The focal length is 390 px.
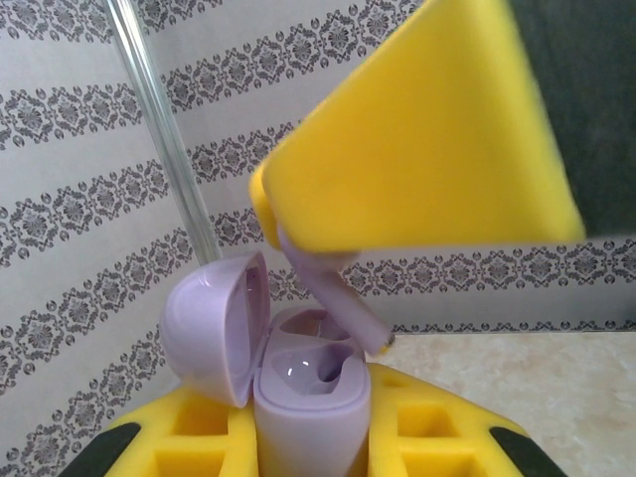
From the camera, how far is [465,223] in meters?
0.05

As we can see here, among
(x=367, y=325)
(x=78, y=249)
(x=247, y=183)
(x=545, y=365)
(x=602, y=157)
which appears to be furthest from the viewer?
(x=247, y=183)

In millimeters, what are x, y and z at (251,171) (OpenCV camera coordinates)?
(-108, -128, 710)

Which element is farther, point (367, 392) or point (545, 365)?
point (545, 365)

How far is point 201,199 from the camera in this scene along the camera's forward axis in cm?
76.8

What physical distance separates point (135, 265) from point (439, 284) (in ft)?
1.70

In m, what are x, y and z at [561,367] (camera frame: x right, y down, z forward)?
(0.324, 0.162, 0.499)

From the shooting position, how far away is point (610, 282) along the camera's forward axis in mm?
575

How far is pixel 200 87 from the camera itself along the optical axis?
677 millimetres

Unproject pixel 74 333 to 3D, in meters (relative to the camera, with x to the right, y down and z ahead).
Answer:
(-0.336, 0.130, 0.548)

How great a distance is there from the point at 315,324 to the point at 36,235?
0.56 m

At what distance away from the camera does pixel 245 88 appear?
2.137ft

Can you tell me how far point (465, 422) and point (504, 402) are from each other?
0.49 m

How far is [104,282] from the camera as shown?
600mm

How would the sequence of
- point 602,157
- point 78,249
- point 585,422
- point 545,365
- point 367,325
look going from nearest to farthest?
point 602,157 → point 367,325 → point 585,422 → point 545,365 → point 78,249

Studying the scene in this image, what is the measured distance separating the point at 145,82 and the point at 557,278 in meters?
0.76

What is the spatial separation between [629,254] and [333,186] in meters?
0.67

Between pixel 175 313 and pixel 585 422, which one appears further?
pixel 585 422

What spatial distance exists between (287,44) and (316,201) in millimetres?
622

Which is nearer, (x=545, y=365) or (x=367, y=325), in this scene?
(x=367, y=325)

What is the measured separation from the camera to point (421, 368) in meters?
0.57

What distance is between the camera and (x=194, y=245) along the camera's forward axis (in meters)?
0.79

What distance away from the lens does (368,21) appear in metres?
0.55
